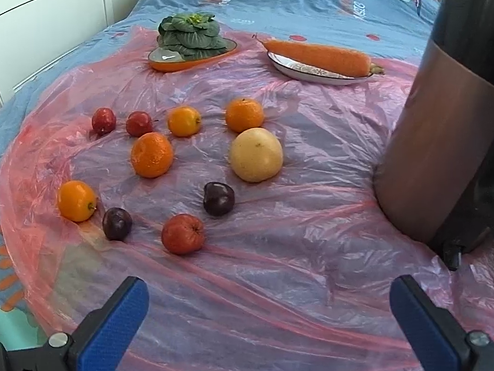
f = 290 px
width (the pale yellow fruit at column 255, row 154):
51 mm
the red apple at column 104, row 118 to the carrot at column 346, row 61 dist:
374 mm
